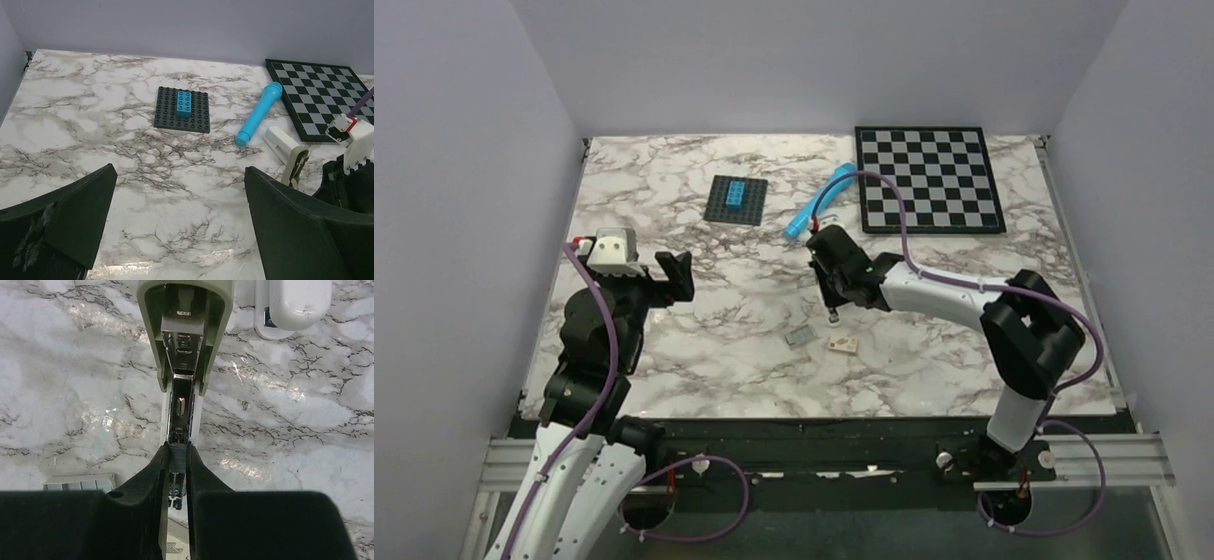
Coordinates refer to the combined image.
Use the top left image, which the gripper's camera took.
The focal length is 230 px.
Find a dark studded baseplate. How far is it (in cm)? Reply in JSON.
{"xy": [166, 109], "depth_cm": 53.7}
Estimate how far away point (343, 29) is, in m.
0.663
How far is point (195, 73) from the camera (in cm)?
64.8
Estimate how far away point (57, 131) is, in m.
0.465
